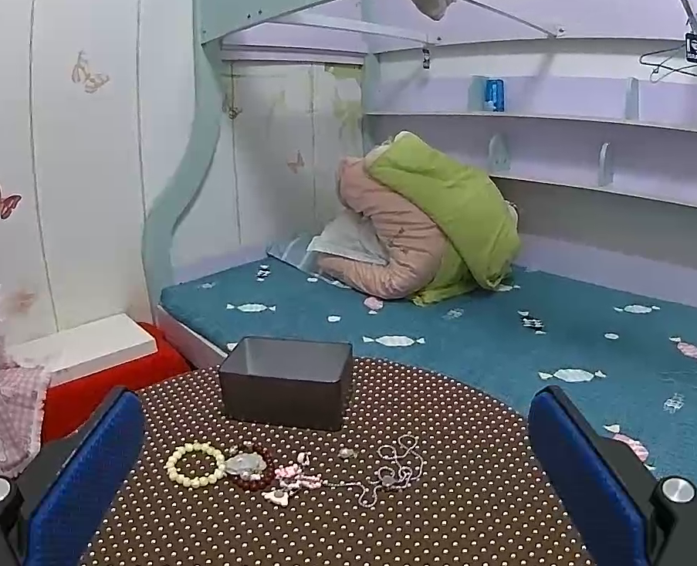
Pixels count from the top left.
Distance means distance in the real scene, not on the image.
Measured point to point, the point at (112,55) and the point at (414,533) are 1.7m apart.
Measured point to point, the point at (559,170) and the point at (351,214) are 0.8m apart.
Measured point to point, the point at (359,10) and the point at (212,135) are 1.0m apart.
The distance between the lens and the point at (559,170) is 1.6m.
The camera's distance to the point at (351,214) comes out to 1.8m.
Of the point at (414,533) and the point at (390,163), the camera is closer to the point at (414,533).
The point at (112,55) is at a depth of 1.4m.
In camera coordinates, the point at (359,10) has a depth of 2.1m.
